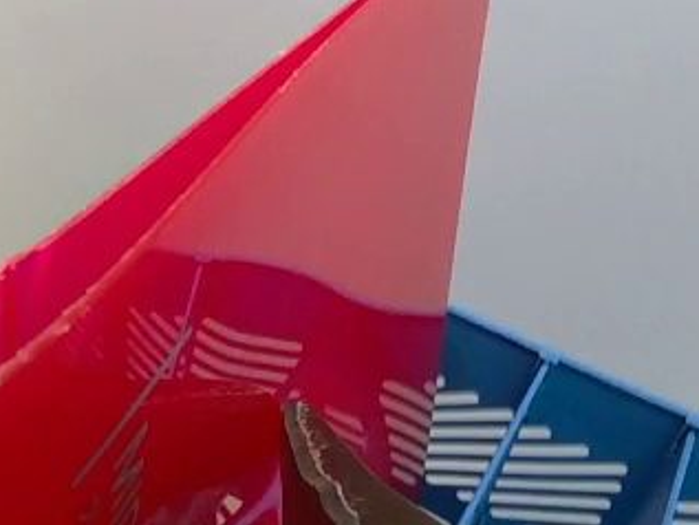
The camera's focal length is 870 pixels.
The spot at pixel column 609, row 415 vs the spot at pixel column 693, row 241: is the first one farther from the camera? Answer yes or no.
No.
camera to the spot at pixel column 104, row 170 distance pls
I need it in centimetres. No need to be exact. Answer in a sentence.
The spot at pixel column 104, row 170 sits about 51 centimeters away.
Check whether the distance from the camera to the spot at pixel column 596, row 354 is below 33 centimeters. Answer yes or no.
No.
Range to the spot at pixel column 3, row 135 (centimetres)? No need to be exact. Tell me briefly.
50 centimeters from the camera.
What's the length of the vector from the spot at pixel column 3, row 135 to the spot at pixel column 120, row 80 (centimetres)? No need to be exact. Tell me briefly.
Roughly 9 centimeters in a straight line.
